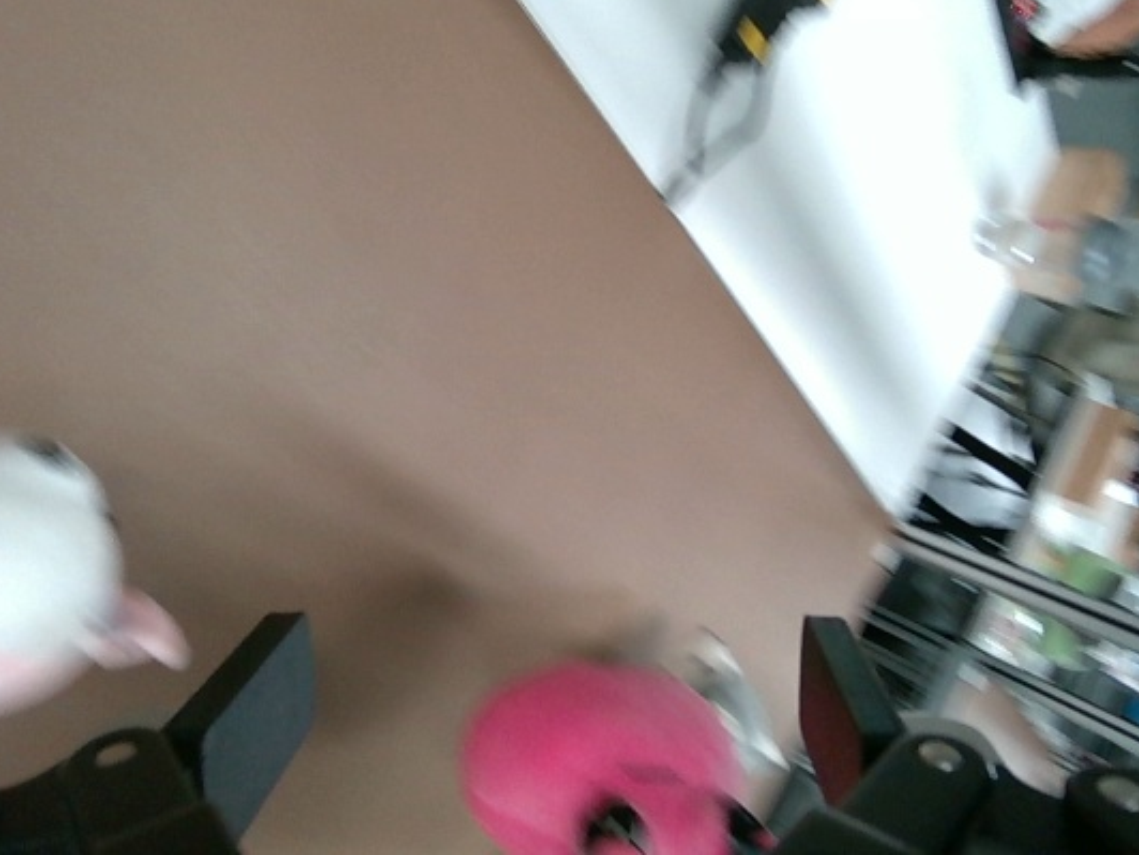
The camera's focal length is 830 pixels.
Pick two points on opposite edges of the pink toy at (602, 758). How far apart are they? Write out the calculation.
True size ≈ 18.8 cm
Edges: (463, 758), (737, 758)
Size in the image = 737 - 463 = 274 px
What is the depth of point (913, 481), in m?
1.270
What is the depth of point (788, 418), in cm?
98.4
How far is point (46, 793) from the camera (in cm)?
10.3
